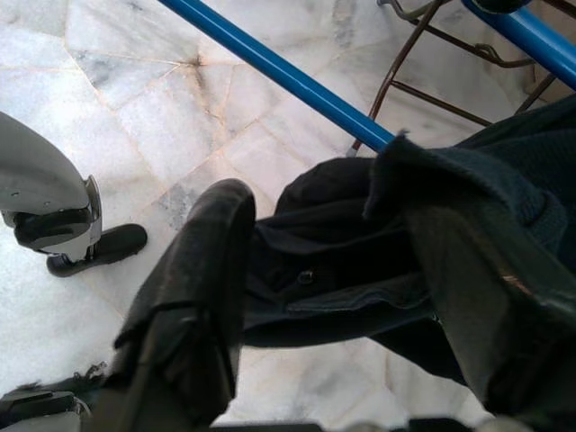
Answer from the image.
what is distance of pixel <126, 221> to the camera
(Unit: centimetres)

74.7 centimetres.

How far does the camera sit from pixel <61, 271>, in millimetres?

660 millimetres.

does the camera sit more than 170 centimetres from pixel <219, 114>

No.

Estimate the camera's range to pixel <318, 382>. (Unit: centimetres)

79.2 centimetres.

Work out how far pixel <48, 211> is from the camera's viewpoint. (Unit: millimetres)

373 millimetres.

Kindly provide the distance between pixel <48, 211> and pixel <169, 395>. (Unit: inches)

15.3 inches.

